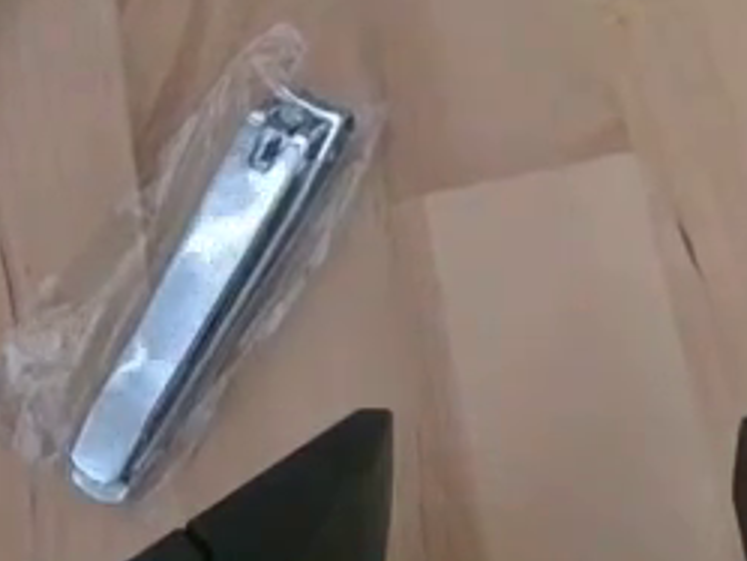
> Is the bagged silvery nail clipper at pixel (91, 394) narrow enough for the robot's fingers, which open to 2.4 centimeters? (yes/no)
No
> Move the bagged silvery nail clipper, not the camera: which way, horizontally, gets it centred in the image?
Right
